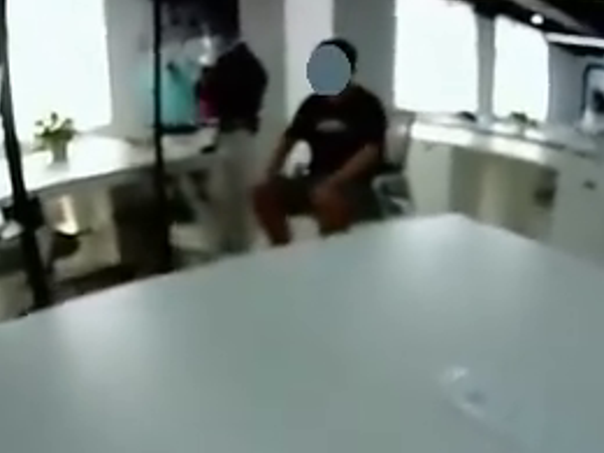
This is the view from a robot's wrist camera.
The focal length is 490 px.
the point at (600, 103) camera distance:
3.98 metres
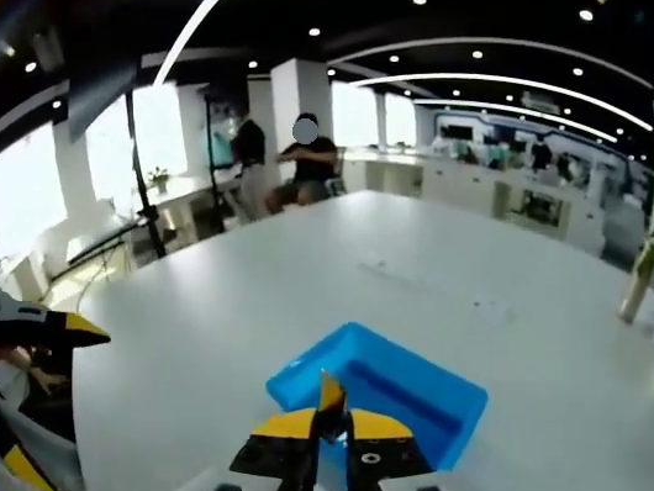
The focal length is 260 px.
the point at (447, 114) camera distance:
4.74 metres
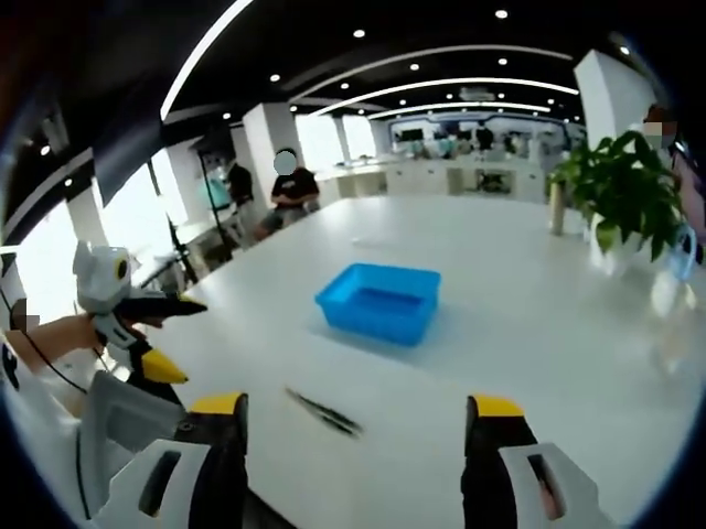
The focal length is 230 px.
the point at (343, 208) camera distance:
1.08 metres
